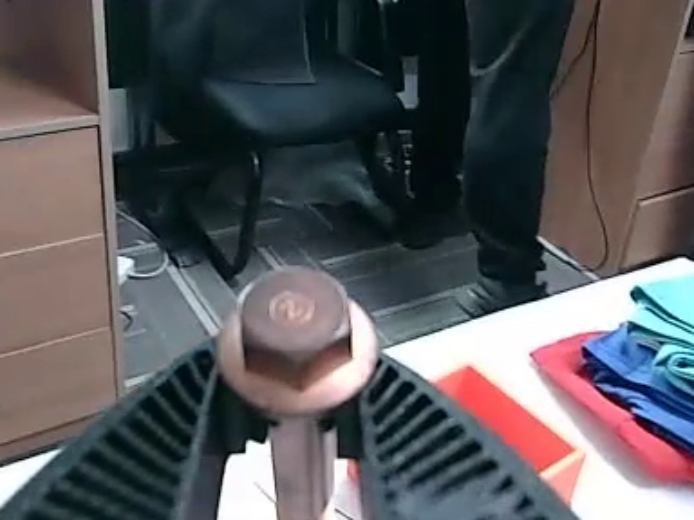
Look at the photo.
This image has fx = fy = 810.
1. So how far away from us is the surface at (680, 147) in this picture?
~177.4 centimeters
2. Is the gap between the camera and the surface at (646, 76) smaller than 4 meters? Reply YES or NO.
YES
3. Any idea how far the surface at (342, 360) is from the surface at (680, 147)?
~182.6 centimeters
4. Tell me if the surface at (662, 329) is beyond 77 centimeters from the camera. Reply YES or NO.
NO
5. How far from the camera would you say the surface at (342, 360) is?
~11.7 centimeters
